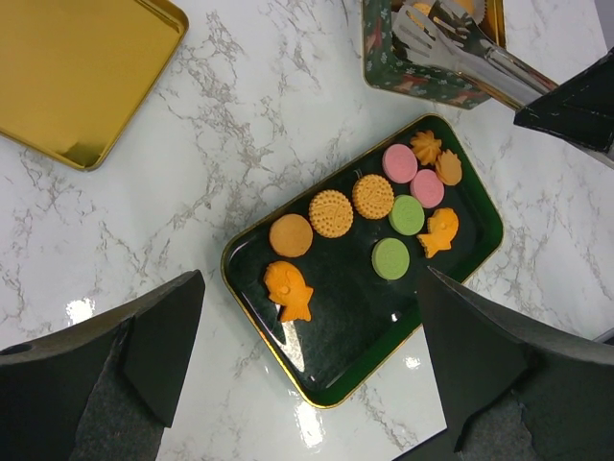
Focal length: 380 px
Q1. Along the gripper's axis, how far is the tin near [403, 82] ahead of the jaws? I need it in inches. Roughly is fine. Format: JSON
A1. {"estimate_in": 12}

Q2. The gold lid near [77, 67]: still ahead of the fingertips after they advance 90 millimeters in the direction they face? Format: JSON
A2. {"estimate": true}

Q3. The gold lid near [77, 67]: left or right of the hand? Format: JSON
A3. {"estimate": "left"}

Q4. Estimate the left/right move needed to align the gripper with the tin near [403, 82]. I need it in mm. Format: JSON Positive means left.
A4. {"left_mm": -104}

